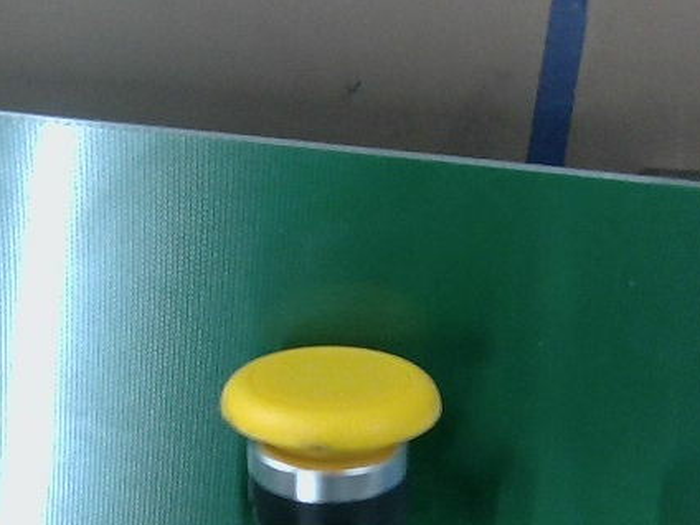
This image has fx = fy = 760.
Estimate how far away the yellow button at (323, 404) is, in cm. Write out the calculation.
Real span ≈ 4.0 cm
Edges: (222, 404), (439, 404)
Span in pixels = 439 - 222 = 217 px
Depth = focal length · real span / span in pixels = 760 · 4.0 / 217 = 14.0 cm
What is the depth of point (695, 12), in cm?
20.2
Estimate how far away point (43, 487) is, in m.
0.168
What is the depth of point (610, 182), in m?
0.145
